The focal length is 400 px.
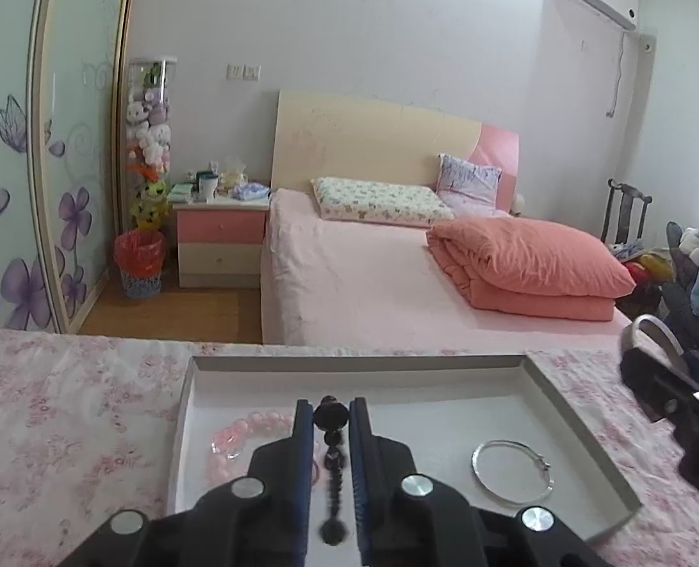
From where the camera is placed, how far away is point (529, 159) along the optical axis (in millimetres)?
2384

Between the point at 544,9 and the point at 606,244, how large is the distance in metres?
1.647

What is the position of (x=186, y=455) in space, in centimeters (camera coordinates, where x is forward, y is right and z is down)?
(24.0, -11.4, 11.9)

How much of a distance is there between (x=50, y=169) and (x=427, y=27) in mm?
2024

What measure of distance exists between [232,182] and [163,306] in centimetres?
71.7

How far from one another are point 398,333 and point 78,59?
1663 millimetres

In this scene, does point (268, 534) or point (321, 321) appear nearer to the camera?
point (268, 534)

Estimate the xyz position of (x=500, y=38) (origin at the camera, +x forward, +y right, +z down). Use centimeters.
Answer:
(197.1, 94.7, -154.2)

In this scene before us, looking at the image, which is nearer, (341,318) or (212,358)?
(212,358)

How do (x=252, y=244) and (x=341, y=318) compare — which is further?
(x=252, y=244)

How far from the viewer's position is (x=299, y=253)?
138.9 centimetres

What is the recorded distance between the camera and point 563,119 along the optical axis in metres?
2.298

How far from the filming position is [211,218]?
178.6cm

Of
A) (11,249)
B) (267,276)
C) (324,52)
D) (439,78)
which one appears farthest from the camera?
(439,78)

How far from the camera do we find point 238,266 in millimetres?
1916

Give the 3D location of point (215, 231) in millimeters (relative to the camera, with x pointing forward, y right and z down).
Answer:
(1818, -643, -257)

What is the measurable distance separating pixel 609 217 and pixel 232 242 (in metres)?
2.402

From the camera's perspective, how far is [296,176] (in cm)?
205.9

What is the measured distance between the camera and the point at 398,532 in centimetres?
6.4

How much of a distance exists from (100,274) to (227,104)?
3.659 ft

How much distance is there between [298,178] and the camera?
2.064m

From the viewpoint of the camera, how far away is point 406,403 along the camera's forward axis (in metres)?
0.333

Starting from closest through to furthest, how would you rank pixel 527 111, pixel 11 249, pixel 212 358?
pixel 212 358 < pixel 11 249 < pixel 527 111
